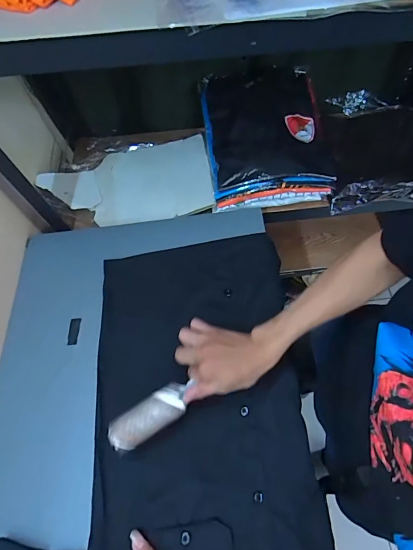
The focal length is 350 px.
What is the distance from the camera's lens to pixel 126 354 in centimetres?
65.3

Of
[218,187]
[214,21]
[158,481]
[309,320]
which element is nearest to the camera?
[214,21]

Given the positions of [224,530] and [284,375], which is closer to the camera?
[224,530]

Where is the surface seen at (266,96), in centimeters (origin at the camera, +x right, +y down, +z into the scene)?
(14.4, -43.1, 77.8)

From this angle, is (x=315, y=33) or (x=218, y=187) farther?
(x=218, y=187)

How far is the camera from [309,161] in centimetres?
73.1

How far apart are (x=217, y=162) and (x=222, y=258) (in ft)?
0.701

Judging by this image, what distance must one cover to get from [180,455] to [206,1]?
64.6 cm

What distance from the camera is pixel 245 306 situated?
677 millimetres

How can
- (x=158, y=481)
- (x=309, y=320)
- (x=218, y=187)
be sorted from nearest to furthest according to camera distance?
1. (x=309, y=320)
2. (x=158, y=481)
3. (x=218, y=187)

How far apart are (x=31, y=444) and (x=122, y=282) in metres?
0.294

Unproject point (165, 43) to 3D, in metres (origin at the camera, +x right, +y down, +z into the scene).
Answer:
(-0.052, -0.297, 0.413)

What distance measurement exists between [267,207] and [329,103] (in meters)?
0.421

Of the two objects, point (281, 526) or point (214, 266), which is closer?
point (281, 526)

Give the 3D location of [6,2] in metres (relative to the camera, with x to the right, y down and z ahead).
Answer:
(-0.254, -0.349, 0.421)

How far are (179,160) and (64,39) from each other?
496 millimetres

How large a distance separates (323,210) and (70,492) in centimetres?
72.6

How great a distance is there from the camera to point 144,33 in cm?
39.6

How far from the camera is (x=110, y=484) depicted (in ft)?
1.940

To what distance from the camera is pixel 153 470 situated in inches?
23.19

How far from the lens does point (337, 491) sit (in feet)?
1.961

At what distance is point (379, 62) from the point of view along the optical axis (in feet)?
2.566

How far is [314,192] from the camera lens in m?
0.755
